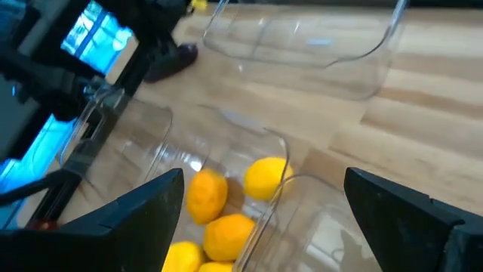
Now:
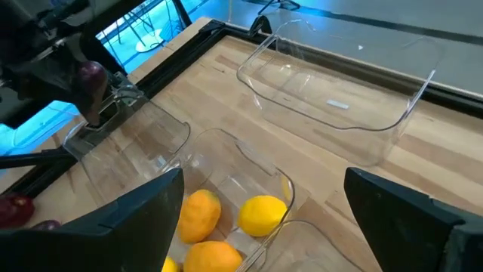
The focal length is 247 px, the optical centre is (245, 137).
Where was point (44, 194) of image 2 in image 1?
[65, 212]
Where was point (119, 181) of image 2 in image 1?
[127, 182]
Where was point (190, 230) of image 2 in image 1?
[201, 211]
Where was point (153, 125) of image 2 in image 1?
[142, 119]
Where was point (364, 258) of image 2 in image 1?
hidden
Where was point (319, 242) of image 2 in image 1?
[330, 189]
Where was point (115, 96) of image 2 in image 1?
[94, 102]
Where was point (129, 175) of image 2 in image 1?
[134, 174]
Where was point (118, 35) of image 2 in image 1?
[91, 40]
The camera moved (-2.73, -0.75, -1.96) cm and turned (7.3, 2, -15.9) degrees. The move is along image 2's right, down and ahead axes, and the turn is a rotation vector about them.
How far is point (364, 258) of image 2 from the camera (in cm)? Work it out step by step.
In image 1: hidden, so can't triangulate
Estimated depth ≈ 29.5 cm
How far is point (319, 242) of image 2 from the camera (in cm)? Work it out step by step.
In image 1: (330, 189)
Lens distortion: small
With the camera's turn undone = (330, 189) rotated by (-7.3, -2, 15.9) degrees = (302, 243)
Parallax in x = 302 - 319 = -17 px
Pixels from centre = 302 - 245 = 57 px
Depth = (focal length × move right - pixels from centre × move ahead) / parallax = (247 × (-2.73) - 57 × (-1.96)) / (-17) = (-674.31 - (-111.72)) / (-17) = -562.59 / (-17) = 33.1 cm
